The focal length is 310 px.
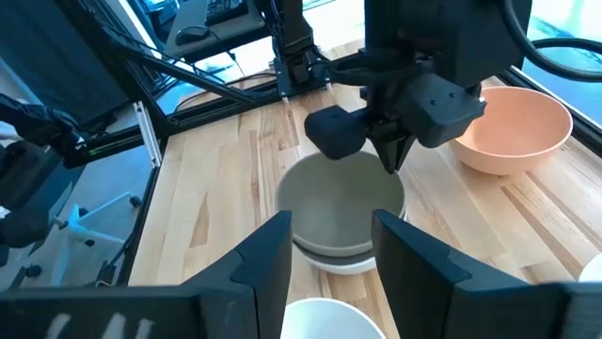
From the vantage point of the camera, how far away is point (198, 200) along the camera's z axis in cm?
58.0

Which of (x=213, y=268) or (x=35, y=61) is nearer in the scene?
(x=213, y=268)

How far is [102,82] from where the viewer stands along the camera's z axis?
2594 mm

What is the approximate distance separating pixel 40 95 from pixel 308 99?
9.344 ft

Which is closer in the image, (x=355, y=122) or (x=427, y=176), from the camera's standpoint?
(x=355, y=122)

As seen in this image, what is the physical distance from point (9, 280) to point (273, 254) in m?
2.155

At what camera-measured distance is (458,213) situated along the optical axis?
42.4cm

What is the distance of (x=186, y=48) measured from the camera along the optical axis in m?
0.997

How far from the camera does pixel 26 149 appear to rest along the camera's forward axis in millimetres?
1543

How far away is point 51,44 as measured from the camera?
2313mm

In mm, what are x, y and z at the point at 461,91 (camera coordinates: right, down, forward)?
(132, -67, 259)

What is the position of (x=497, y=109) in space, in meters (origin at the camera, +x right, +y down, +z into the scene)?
(0.295, -0.094, 0.470)

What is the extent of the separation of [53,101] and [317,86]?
9.351ft

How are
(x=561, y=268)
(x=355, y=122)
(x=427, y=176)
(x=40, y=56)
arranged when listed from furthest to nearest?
(x=40, y=56) → (x=427, y=176) → (x=561, y=268) → (x=355, y=122)

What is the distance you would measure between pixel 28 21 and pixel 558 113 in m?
3.128

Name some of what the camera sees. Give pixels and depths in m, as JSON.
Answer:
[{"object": "peach-orange bowl", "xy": [512, 127], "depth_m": 0.464}]

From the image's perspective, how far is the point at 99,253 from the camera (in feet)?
5.543

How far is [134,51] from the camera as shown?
618 mm
